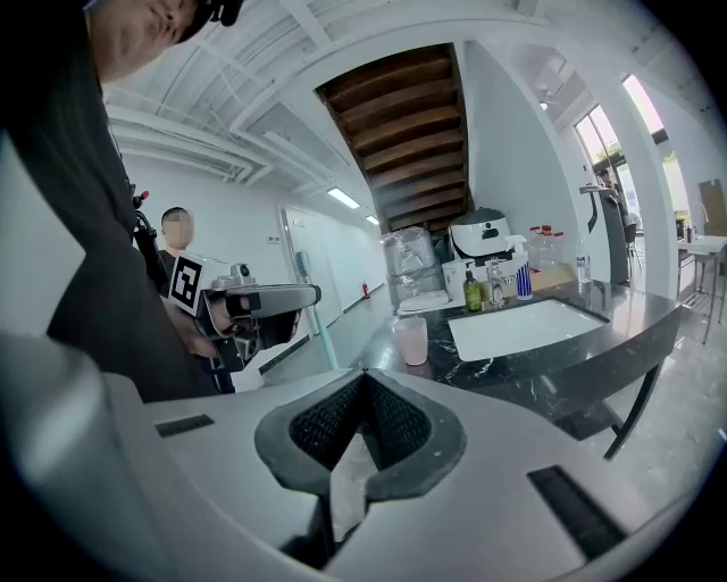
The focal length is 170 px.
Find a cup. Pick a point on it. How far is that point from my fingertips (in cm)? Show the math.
Where the fingertips would meet: at (355, 367), depth ≈ 10.7 cm
Cup: at (409, 339), depth ≈ 35.9 cm
Ahead = object depth - fingertip depth = 35.9 - 10.7 = 25.2 cm
Right of the fingertips ≈ 10.1 cm
Down from the fingertips ≈ 6.1 cm
Distance = √(ahead² + right² + down²) = √(25.2² + 10.1² + 6.1²) = 27.8 cm
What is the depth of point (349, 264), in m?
3.953
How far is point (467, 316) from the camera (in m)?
0.590
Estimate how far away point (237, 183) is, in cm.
160.7
